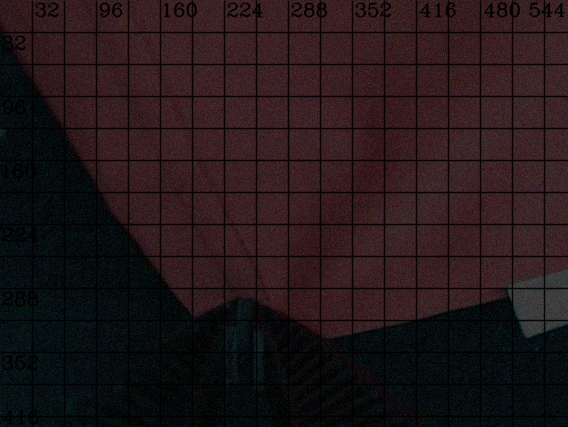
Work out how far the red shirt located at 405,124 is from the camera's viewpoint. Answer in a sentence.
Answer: It's 11.7 centimeters away.
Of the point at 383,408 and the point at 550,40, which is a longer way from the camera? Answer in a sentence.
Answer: That would be the point at 550,40.
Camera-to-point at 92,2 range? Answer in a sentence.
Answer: I'd say 10.4 centimeters.
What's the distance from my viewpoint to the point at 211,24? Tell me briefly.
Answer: Estimated at 10.7 centimeters.
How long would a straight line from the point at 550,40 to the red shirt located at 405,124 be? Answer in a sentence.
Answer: It's about 3.3 centimeters.
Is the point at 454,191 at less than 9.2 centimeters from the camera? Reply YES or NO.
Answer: NO
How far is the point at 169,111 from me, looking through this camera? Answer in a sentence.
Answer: It's about 11.2 centimeters away.
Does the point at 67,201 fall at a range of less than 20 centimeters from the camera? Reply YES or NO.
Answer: YES
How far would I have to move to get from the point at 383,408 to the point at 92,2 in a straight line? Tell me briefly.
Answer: Looks like 9.0 centimeters.
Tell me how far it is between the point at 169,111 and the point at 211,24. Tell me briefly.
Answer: Just about 1.9 centimeters.
